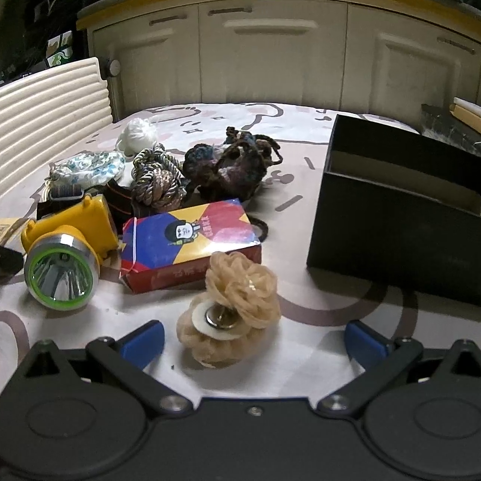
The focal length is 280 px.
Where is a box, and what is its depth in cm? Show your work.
Position in the image: (167, 249)
Opposite edges: (121, 258), (254, 232)
Span in the image = √((254 - 121)² + (258 - 232)²) = 136 px
Actual span ≈ 9.1 cm
Depth = focal length · actual span / span in the image = 280 · 9.1 / 136 = 18.7 cm
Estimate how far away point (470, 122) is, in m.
0.32
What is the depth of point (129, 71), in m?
0.60
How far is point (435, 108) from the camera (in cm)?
45.3
